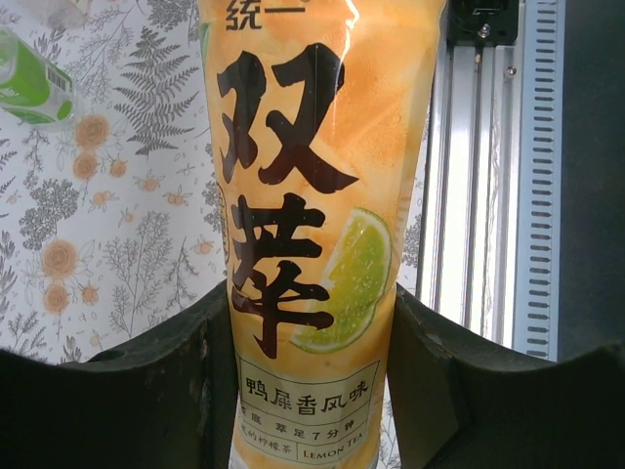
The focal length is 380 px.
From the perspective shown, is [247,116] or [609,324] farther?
[609,324]

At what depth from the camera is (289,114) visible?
0.079 metres

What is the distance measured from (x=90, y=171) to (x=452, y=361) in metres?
0.455

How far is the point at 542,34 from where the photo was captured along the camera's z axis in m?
0.402

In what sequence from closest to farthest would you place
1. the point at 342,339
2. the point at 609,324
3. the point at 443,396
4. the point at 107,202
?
the point at 443,396 < the point at 342,339 < the point at 609,324 < the point at 107,202

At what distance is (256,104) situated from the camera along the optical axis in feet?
0.263

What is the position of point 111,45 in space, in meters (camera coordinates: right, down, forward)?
(-0.232, -0.223, 0.445)

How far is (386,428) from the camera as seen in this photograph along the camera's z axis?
360 millimetres

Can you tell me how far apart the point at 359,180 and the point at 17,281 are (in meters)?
0.468

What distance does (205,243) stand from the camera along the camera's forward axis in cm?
39.9

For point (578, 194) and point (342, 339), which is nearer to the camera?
point (342, 339)

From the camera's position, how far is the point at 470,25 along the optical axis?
0.397 metres

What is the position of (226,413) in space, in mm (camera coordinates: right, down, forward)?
(-25, 54, 115)

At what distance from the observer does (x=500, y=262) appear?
1.219 ft

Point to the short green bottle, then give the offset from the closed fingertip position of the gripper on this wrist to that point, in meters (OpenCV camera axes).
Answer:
(29, 83), offset (-0.264, -0.161, 0.207)

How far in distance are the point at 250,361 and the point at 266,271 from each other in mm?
32

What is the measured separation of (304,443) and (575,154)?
0.404 m

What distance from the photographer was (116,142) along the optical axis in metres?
0.426
